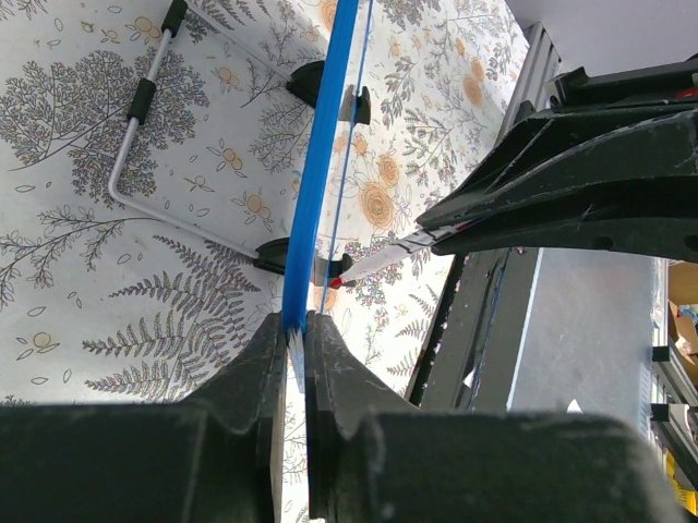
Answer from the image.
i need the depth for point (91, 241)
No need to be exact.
I'd estimate 24 cm.
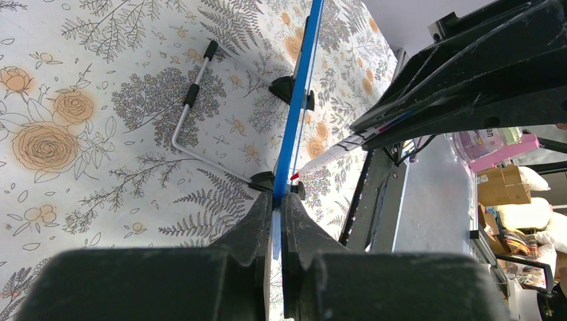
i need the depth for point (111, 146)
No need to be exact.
I'd estimate 25 cm.
